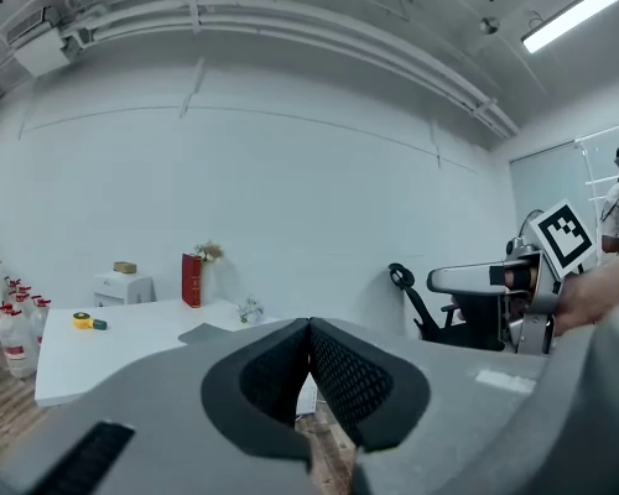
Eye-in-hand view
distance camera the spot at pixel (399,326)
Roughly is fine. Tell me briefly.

Maybe 1.6 m.

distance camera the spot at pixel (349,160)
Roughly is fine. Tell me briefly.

Maybe 1.4 m.

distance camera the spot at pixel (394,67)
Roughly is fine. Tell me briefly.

Maybe 1.1 m.

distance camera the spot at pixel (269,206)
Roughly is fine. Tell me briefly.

Maybe 1.3 m.

